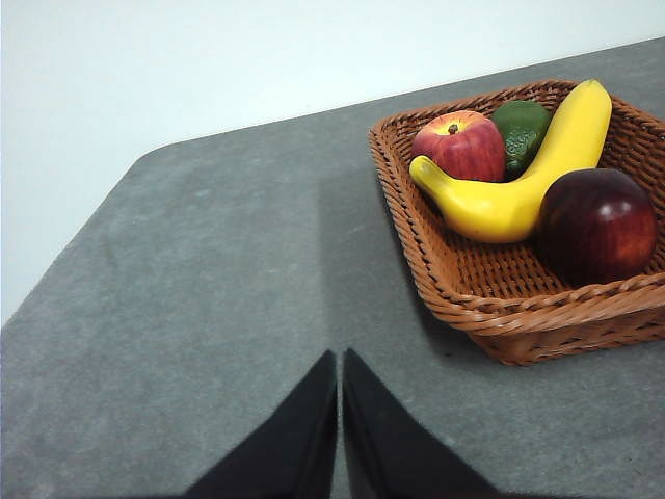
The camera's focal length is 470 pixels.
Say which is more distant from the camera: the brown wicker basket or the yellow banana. yellow banana
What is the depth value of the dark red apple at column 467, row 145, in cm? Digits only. 33.0
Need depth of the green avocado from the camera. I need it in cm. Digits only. 37.1
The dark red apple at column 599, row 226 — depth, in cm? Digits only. 25.1
